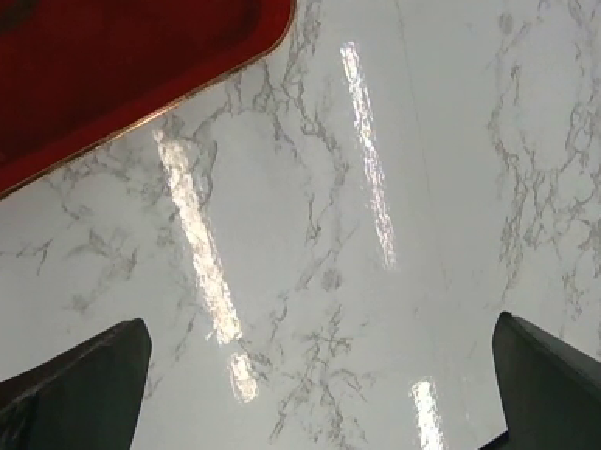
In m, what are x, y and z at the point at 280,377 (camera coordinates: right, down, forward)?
(-0.011, 0.085, 0.336)

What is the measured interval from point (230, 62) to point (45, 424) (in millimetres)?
218

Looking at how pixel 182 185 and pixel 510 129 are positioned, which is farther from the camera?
pixel 510 129

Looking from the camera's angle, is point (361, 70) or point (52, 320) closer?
point (52, 320)

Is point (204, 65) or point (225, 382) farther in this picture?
point (225, 382)

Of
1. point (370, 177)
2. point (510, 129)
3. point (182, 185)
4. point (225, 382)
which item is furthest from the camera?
point (510, 129)

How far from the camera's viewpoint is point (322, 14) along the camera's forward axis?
0.32 metres

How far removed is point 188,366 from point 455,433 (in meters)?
0.21

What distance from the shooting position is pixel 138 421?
30.1 centimetres

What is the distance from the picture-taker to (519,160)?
1.316 ft

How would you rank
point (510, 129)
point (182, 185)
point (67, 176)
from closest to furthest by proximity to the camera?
point (67, 176)
point (182, 185)
point (510, 129)

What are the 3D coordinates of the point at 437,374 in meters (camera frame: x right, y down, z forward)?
(0.090, 0.099, 0.393)

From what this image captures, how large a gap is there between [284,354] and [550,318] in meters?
0.22

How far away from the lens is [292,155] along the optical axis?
0.32 metres

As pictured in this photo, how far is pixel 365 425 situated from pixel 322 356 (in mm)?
61

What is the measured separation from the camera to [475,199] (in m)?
0.39

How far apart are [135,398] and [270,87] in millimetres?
203

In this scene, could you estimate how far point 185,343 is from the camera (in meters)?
0.31

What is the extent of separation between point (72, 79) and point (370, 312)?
20.3 cm

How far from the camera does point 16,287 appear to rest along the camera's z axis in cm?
26.7

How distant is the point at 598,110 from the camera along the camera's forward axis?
43.2cm

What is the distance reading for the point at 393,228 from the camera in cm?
35.9

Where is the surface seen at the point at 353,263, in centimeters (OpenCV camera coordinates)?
(3.1, 2.2, 34.9)
